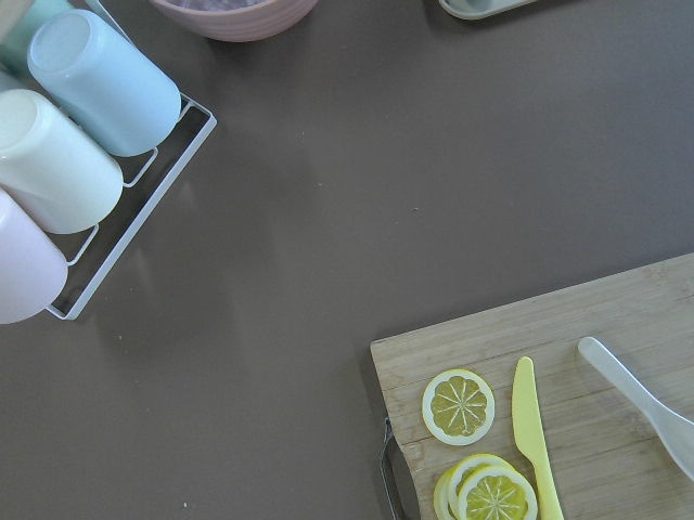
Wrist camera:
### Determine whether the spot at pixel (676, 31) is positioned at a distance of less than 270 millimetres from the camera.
no

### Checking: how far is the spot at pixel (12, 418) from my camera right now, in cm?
44.3 centimetres

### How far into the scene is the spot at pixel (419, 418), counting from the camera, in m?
0.412 metres

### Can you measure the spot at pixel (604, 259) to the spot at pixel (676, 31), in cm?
23.7 centimetres

